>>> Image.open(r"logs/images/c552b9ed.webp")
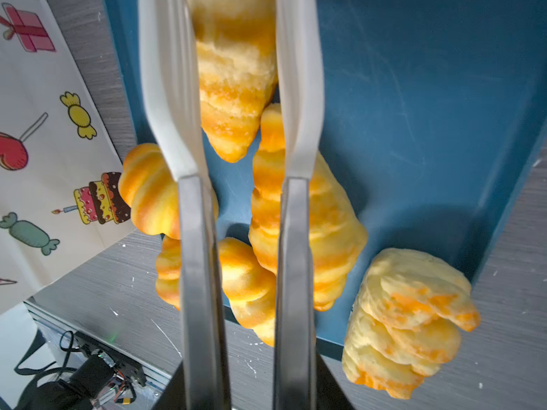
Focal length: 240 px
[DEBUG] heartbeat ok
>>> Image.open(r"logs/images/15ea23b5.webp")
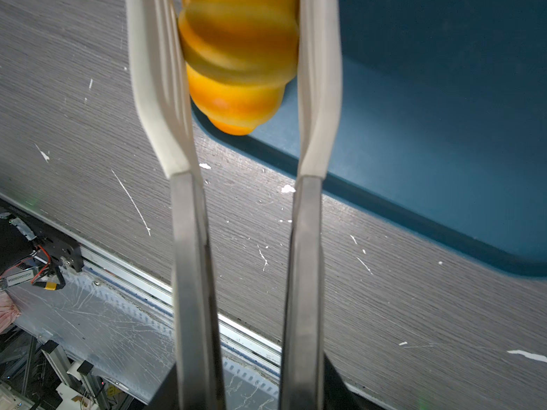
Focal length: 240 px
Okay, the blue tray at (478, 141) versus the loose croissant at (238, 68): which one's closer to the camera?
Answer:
loose croissant
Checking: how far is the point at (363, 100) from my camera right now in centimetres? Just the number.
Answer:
14.1
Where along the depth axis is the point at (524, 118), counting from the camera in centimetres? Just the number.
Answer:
12.8
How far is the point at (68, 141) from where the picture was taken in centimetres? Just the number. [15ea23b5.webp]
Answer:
22.4
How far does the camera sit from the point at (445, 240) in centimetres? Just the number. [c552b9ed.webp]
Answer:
16.9
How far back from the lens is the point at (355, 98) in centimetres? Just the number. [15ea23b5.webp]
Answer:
14.1
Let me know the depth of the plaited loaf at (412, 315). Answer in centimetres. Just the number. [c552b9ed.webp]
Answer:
14.8
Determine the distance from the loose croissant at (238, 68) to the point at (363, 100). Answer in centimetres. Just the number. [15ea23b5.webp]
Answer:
8.0
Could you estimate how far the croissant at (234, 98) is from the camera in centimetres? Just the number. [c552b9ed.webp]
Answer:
12.7
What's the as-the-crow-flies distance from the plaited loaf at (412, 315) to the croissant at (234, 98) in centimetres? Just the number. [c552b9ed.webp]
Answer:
15.8
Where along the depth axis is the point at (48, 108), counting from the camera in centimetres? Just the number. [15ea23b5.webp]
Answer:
21.0
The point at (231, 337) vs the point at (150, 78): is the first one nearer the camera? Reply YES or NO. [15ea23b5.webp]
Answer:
NO
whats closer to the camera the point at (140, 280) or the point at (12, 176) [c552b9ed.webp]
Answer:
point at (12, 176)
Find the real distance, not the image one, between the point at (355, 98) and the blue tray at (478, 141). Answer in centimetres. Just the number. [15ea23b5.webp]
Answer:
6.8
